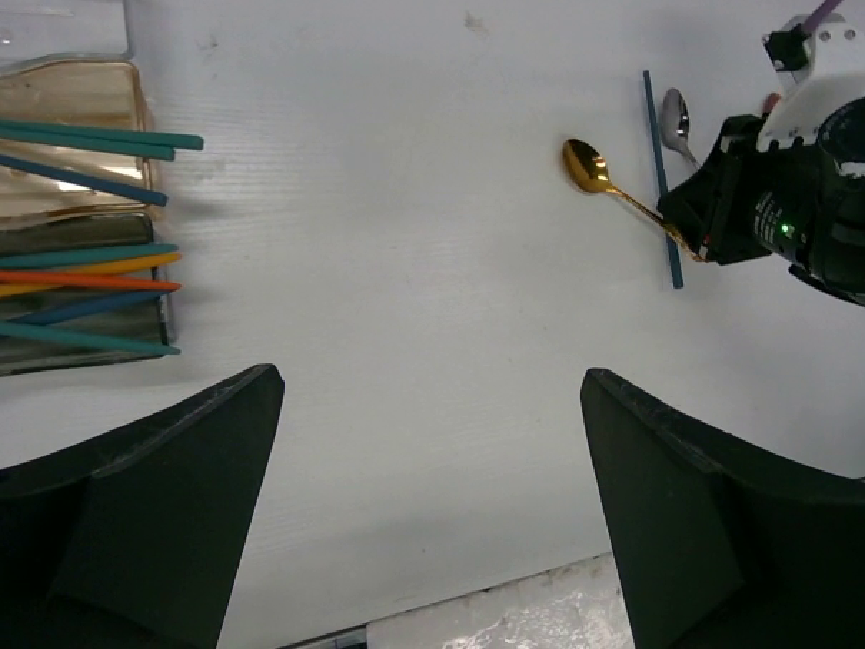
**Is the teal chopstick at pixel (77,256) beyond where the jaws end up after a 60 millimetres advance along their pointing direction? Reply YES or NO.**
YES.

**Would the hand remain short of the gold spoon at pixel (586,166) following a 700 millimetres forward move along its axis? Reply YES or NO.**
NO.

**Would you say the shiny silver spoon at pixel (675,113) is left or right of the gripper?**
Right.

